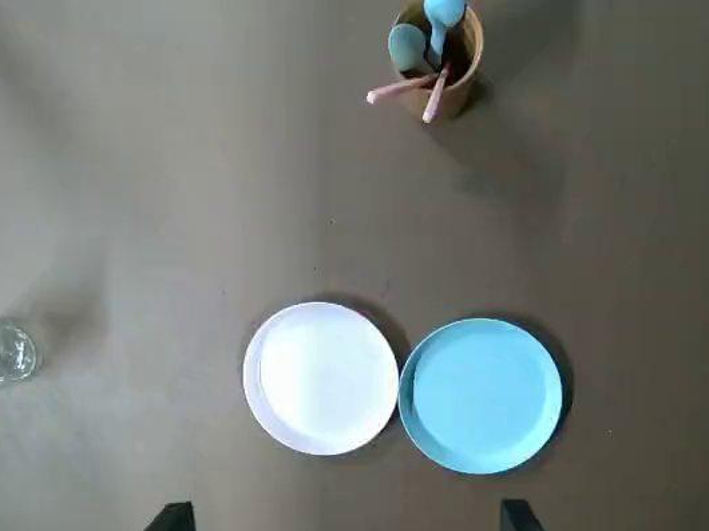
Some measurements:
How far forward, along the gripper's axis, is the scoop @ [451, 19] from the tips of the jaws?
Approx. 30.4 centimeters.

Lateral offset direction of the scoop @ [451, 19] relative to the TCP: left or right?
Right.

